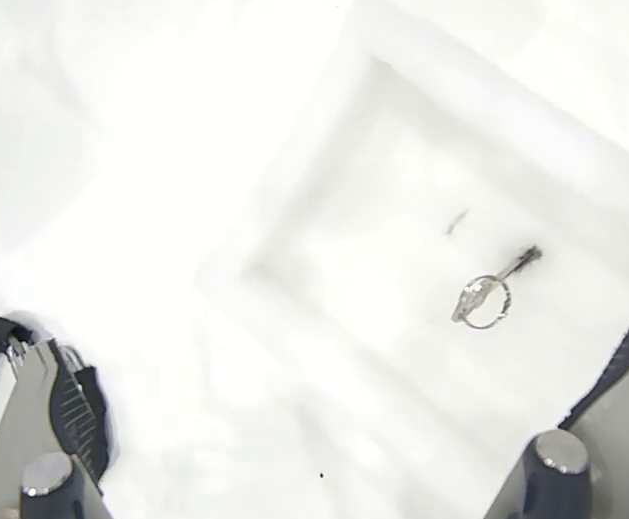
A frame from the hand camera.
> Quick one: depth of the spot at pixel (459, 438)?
approx. 24.4 centimetres
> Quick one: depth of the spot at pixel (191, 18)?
approx. 28.7 centimetres
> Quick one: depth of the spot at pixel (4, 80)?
approx. 35.4 centimetres
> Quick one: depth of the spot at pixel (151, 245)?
approx. 32.0 centimetres
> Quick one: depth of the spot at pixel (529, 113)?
approx. 19.8 centimetres
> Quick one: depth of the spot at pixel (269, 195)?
approx. 28.1 centimetres
